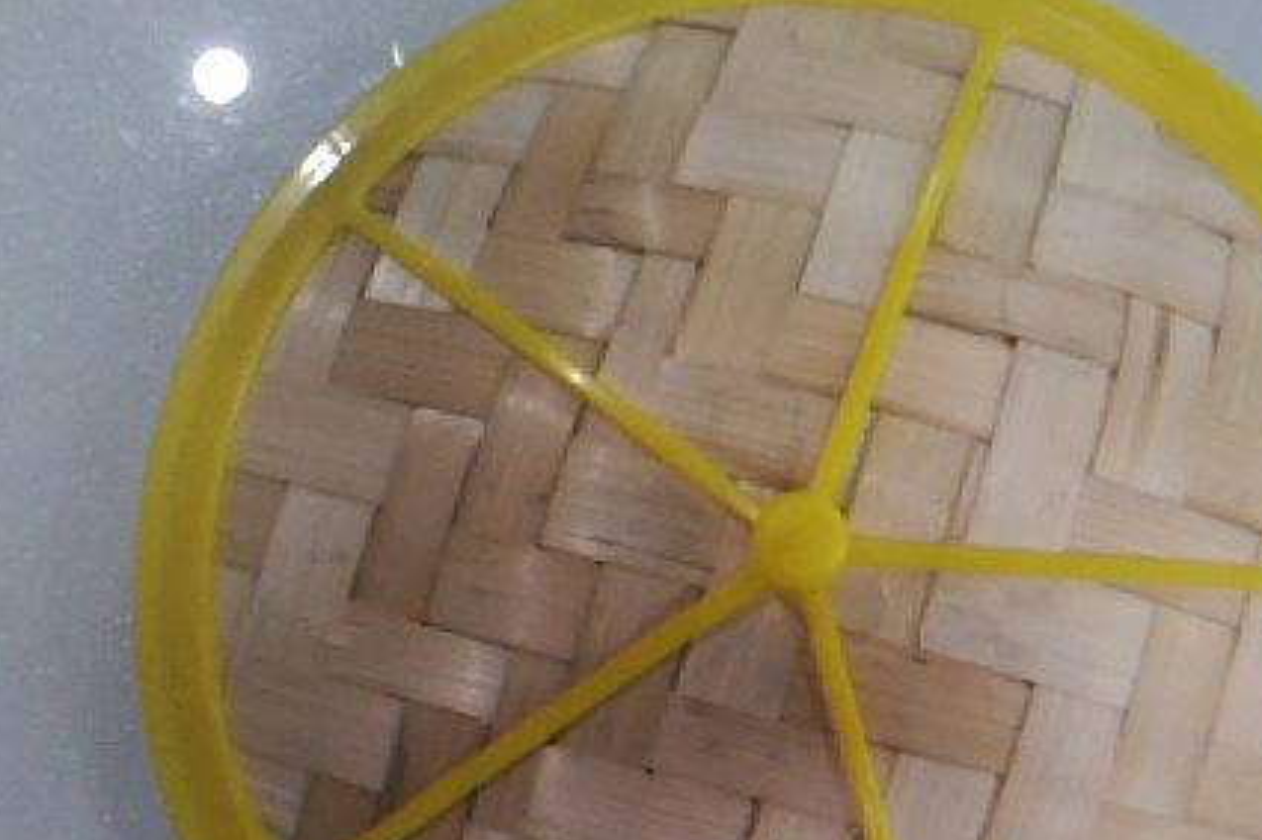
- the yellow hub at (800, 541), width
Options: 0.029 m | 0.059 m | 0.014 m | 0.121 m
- 0.014 m
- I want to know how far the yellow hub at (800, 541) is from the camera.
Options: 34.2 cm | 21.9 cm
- 21.9 cm
